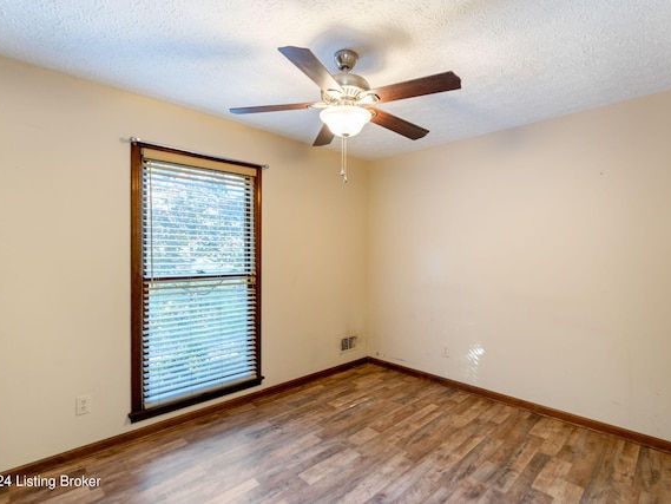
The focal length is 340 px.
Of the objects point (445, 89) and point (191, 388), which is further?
point (191, 388)

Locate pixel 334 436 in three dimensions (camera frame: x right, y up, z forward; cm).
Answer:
(0, -138, 259)

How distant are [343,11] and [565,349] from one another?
2926 millimetres

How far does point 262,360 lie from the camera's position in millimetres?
3295

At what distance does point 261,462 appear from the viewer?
2.28 m

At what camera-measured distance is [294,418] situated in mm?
2872

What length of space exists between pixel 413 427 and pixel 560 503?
1.04 meters

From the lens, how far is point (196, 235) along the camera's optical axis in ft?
9.38

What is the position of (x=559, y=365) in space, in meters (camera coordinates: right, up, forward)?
(1.87, -0.94, 2.81)

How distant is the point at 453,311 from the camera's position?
3.53 meters

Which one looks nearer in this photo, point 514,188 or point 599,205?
point 599,205

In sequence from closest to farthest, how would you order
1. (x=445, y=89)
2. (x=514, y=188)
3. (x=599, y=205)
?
1. (x=445, y=89)
2. (x=599, y=205)
3. (x=514, y=188)

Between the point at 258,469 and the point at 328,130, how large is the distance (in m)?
2.25

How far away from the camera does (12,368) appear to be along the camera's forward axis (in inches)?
83.8

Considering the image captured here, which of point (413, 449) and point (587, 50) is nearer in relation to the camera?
point (587, 50)

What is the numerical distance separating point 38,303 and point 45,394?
0.58 meters

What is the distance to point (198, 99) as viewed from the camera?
262 centimetres

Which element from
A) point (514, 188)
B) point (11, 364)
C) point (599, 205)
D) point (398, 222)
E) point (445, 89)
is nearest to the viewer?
point (445, 89)

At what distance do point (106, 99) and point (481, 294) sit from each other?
347 cm

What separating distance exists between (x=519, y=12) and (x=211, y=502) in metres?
2.99

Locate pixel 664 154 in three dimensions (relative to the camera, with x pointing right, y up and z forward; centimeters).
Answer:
(231, 69, 234)

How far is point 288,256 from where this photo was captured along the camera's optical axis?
3506 mm

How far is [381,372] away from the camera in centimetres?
399
